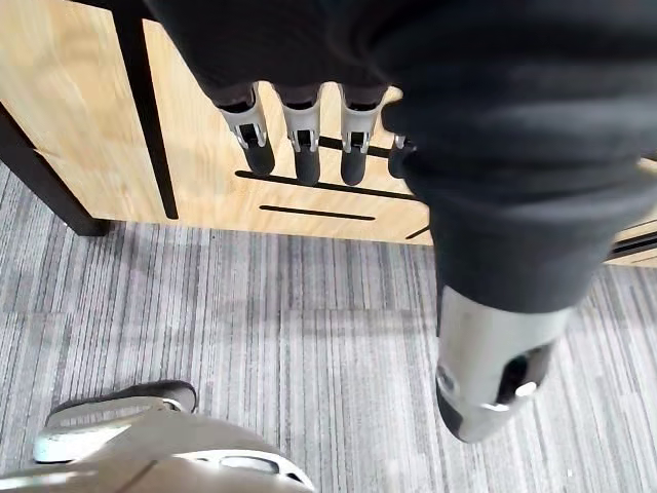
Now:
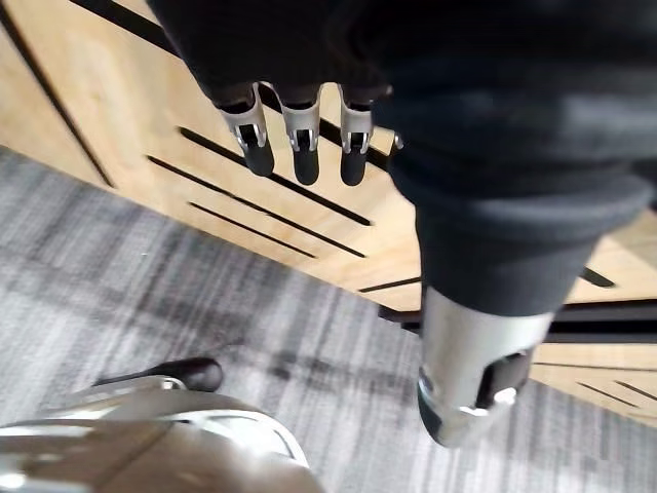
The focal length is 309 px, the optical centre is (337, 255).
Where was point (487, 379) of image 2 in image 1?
on the gripper
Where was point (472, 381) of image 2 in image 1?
on the gripper
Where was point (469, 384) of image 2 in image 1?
on the gripper
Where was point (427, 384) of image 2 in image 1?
on the gripper
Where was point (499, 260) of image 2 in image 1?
on the gripper
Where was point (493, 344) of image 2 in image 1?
on the gripper
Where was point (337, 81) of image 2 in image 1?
on the gripper
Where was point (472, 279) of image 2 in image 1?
on the gripper
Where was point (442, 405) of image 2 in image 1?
on the gripper
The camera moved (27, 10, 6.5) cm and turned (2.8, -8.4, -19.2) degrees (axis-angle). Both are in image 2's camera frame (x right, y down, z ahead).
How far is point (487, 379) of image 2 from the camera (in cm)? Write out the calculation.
Match in image 1: it moves with the camera, so can't triangulate
Estimated depth ≈ 8.2 cm
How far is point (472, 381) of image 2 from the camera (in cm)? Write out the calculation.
Match in image 1: it moves with the camera, so can't triangulate
Estimated depth ≈ 8.5 cm
